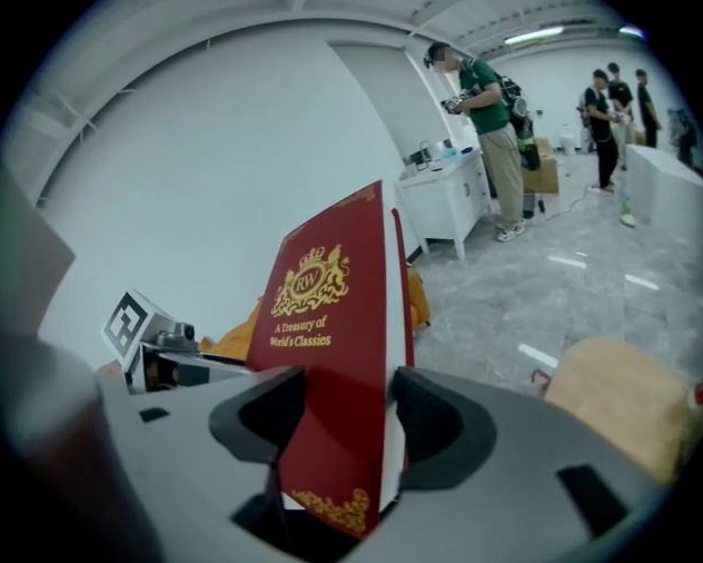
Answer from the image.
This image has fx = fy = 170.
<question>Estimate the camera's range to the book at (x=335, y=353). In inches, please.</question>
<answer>3.8 inches.</answer>
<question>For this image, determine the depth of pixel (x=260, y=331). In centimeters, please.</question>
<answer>13.8 centimeters.</answer>
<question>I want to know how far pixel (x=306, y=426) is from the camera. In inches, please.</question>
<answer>3.3 inches.</answer>
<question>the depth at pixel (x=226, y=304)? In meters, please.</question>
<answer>0.996 meters.</answer>
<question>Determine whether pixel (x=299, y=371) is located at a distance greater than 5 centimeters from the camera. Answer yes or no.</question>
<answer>Yes.</answer>
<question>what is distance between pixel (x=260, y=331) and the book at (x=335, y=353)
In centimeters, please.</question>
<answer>8.3 centimeters.</answer>
